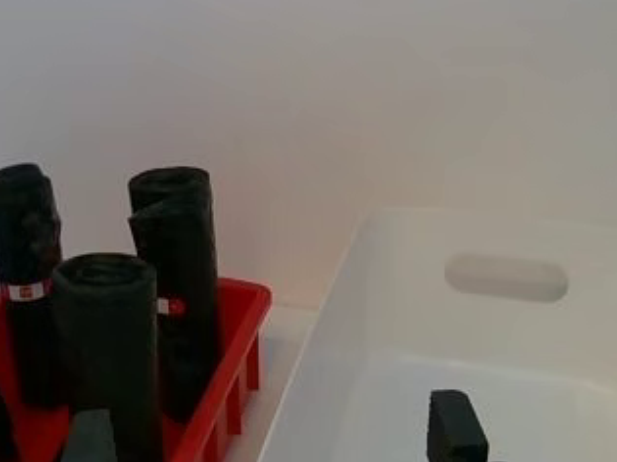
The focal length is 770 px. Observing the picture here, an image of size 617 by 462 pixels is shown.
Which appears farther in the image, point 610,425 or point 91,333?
point 610,425

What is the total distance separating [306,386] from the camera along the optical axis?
0.379 meters

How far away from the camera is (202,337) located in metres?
0.464

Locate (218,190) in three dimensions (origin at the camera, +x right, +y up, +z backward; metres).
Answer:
(-0.071, 0.032, -0.601)

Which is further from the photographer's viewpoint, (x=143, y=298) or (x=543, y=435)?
(x=543, y=435)

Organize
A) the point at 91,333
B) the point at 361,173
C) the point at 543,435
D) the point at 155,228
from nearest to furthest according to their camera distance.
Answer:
the point at 91,333 < the point at 155,228 < the point at 543,435 < the point at 361,173

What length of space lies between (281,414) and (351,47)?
0.959ft

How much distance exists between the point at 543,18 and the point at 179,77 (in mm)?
257

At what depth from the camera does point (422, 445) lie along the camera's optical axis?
480 millimetres

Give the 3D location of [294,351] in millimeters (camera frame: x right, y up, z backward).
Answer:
(-11, -88, -574)

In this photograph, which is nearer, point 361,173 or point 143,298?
point 143,298

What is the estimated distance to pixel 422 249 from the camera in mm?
527

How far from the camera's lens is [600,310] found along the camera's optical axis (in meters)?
0.510

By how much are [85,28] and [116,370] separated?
1.064ft

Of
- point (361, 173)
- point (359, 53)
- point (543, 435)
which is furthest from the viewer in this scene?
point (361, 173)

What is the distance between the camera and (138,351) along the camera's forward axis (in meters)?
0.342

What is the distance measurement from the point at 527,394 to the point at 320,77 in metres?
0.255

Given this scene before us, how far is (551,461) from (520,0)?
282mm

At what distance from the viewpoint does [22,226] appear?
43.8cm

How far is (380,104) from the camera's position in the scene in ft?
1.782

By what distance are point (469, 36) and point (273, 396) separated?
0.273 metres

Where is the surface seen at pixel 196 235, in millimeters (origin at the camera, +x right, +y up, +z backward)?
(-63, -3, -434)

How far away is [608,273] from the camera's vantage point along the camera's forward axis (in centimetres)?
50.1
